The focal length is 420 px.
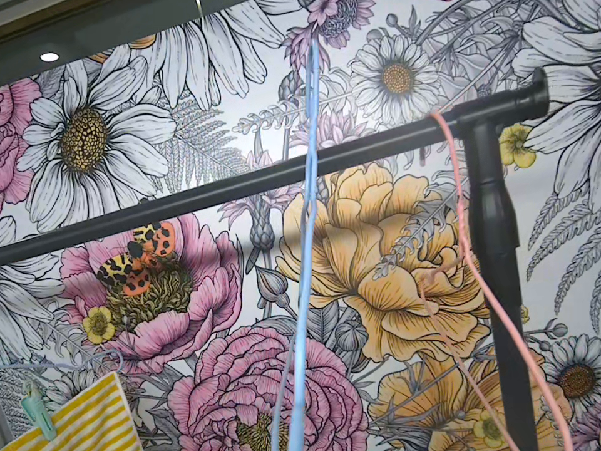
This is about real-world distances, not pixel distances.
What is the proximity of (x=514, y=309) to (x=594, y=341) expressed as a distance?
446 millimetres

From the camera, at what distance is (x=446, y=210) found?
648 mm

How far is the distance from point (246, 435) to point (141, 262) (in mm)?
331

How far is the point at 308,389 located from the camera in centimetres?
68.3

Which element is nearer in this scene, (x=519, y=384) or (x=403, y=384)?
(x=519, y=384)

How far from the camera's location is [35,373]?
71.3 centimetres

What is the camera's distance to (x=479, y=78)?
632 mm

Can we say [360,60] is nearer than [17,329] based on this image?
Yes

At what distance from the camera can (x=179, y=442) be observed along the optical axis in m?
0.71

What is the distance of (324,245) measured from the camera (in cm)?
66.4

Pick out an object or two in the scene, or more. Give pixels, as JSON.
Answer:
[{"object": "bare blue hanger", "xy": [307, 210]}]

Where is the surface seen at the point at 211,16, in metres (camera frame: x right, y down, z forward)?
(-0.132, -0.281, 0.650)

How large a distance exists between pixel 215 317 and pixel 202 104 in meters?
0.32

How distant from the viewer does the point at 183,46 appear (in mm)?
655

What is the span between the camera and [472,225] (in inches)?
12.79

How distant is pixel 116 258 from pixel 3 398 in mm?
341

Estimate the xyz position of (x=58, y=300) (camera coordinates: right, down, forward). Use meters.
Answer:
(-0.418, 0.122, 0.699)

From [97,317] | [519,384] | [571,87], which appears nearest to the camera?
[519,384]
